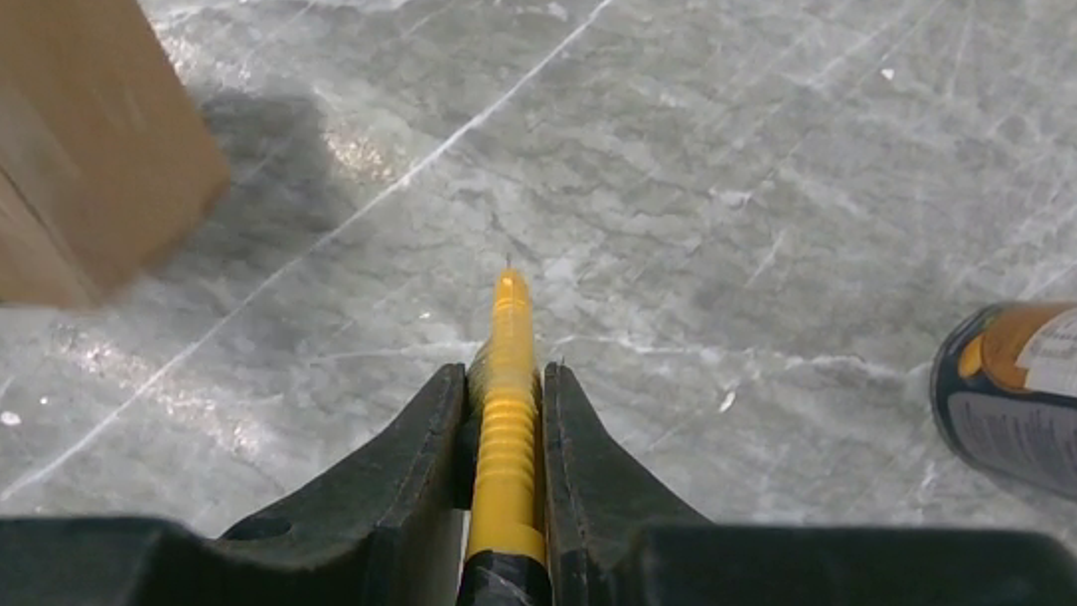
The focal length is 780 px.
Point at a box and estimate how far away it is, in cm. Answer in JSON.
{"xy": [50, 157], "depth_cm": 18.5}
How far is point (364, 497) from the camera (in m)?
0.085
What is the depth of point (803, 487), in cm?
32.3
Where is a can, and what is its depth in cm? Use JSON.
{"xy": [1040, 382], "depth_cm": 25.8}
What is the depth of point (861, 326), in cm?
32.5
